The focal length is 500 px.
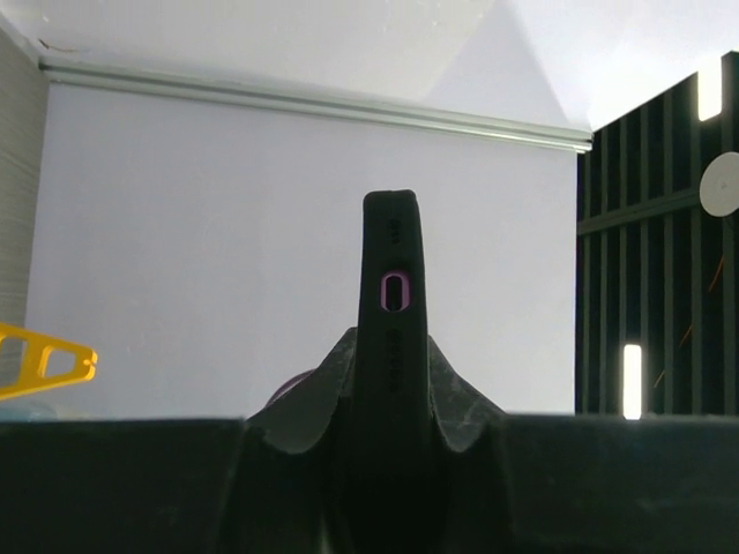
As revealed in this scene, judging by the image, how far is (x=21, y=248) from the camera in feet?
2.343

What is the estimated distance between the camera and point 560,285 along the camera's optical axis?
3.125 ft

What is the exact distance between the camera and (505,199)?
941mm

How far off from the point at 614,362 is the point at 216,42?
2500 millimetres

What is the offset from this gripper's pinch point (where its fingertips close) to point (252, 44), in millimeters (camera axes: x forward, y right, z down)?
(560, -169, -347)

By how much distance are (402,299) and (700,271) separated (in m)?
2.368

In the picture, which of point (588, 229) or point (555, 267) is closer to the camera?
point (555, 267)

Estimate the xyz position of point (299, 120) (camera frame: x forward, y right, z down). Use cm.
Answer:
(87.2, -12.0, -27.2)

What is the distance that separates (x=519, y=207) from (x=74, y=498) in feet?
3.196

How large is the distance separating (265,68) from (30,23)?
30.6cm

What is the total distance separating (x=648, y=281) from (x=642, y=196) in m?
0.434

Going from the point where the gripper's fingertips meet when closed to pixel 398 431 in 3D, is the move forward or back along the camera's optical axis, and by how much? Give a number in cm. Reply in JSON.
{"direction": "back", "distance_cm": 7.4}

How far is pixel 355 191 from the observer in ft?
2.902

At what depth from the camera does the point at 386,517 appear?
0.072 m

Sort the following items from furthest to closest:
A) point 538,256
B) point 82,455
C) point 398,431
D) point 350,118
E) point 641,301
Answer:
point 641,301 > point 538,256 > point 350,118 > point 398,431 > point 82,455

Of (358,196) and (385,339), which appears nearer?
(385,339)

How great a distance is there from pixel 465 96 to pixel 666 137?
6.262 ft

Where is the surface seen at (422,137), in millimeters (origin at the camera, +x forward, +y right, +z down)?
(914, 98, -256)

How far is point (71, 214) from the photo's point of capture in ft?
2.592

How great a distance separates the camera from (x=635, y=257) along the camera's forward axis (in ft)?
8.037

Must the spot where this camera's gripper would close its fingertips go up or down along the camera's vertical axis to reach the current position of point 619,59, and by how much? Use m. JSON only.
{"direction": "up", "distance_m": 0.332}

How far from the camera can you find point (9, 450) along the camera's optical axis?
0.034 m

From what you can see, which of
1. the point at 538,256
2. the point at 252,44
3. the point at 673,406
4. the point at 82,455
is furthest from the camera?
the point at 673,406

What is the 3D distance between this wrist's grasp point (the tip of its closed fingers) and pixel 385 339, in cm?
6.1

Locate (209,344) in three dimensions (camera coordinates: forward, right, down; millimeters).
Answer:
(820, -258, 109)

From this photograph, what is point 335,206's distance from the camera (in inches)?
34.46
